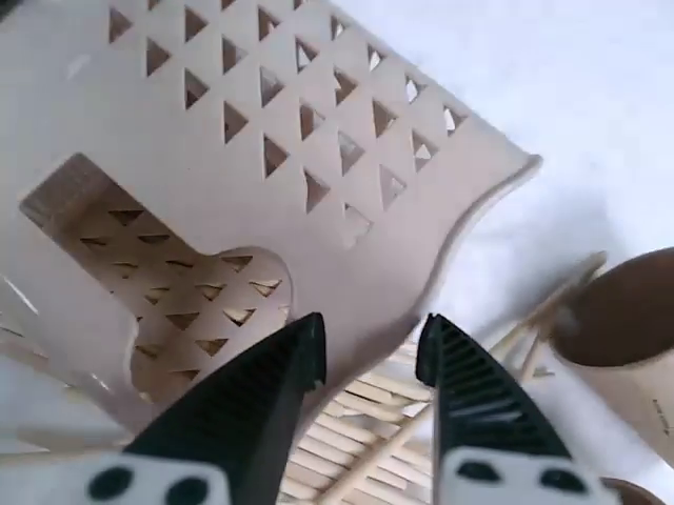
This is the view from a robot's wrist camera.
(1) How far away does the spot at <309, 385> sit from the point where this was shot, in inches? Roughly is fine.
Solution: 5 in
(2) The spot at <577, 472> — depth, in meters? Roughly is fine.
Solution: 0.08 m
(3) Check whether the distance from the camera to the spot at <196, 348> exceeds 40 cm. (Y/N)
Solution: N
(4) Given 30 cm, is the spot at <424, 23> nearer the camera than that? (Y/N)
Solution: Y
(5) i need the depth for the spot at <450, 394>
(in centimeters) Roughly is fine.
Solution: 10 cm
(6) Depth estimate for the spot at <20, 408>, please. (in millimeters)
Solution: 186 mm
